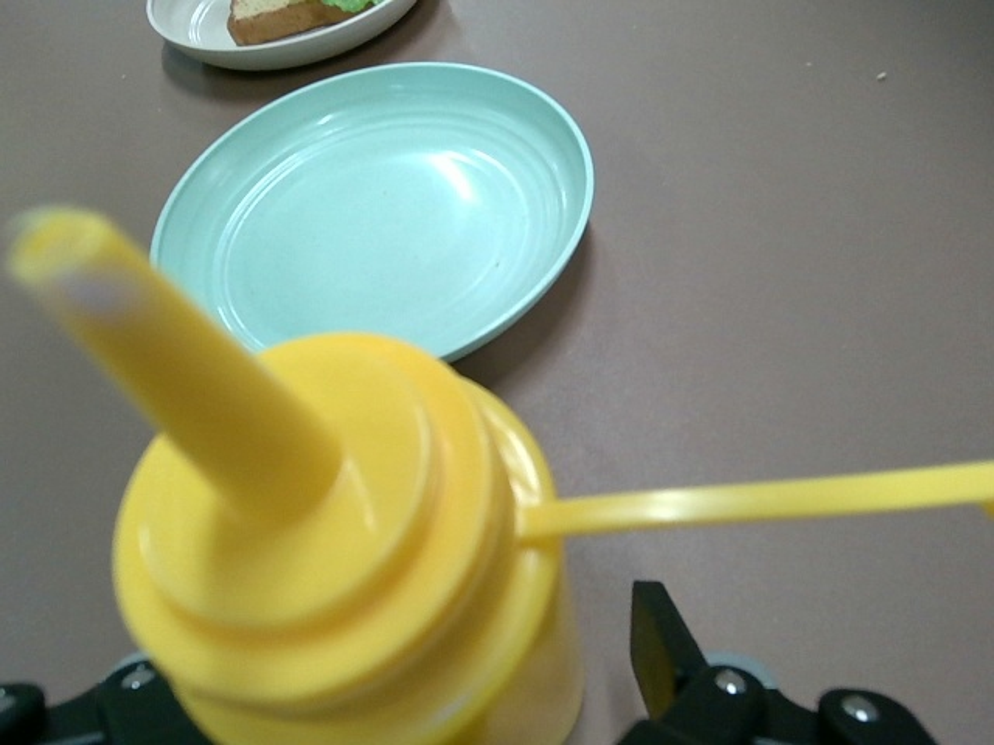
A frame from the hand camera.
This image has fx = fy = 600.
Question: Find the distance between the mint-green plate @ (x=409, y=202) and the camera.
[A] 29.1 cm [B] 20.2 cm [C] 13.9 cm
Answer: A

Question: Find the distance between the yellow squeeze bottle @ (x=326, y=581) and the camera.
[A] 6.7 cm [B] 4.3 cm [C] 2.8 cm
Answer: A

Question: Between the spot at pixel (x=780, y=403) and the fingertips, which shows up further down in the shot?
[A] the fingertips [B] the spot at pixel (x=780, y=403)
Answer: A

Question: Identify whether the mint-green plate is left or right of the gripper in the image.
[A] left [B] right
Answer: A

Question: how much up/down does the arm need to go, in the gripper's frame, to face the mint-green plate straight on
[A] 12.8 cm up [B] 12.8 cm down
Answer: A

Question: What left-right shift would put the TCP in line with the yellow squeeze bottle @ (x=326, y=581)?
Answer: 0.9 cm left.

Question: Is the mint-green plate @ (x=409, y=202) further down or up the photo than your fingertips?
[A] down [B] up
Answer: B

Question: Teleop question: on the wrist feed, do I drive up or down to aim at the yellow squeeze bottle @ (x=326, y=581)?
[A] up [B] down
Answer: A

